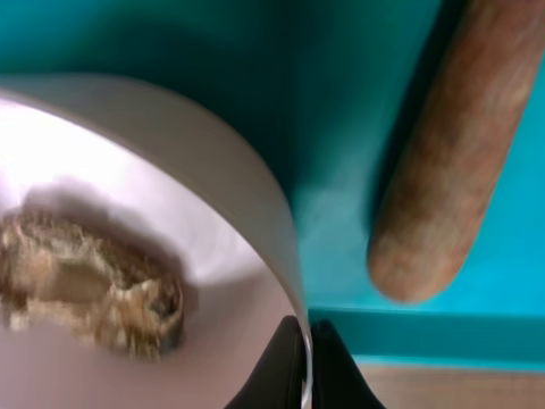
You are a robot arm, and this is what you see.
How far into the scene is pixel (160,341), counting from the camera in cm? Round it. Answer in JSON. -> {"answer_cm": 13}
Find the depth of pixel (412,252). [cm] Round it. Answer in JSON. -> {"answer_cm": 9}
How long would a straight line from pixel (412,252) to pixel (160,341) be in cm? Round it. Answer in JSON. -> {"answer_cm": 9}
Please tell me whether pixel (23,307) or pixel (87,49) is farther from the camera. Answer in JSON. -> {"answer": "pixel (23,307)"}
